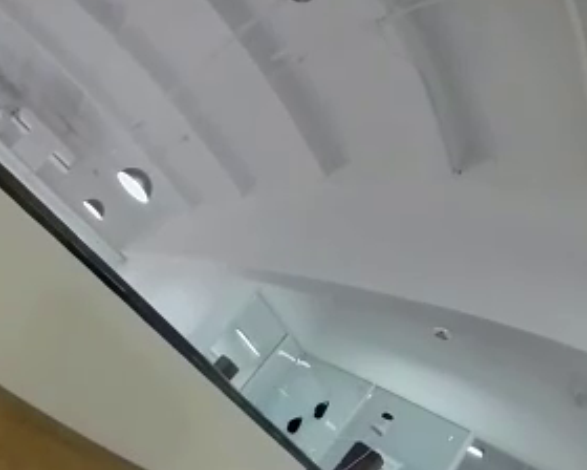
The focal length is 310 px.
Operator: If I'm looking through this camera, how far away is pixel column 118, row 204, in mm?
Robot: 5135 mm
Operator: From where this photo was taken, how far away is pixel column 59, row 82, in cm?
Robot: 384.7 cm
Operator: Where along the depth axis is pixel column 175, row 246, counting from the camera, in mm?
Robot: 4660 mm
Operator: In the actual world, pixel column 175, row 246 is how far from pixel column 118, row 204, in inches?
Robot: 59.7 in
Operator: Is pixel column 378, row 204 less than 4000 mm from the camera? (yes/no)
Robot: Yes
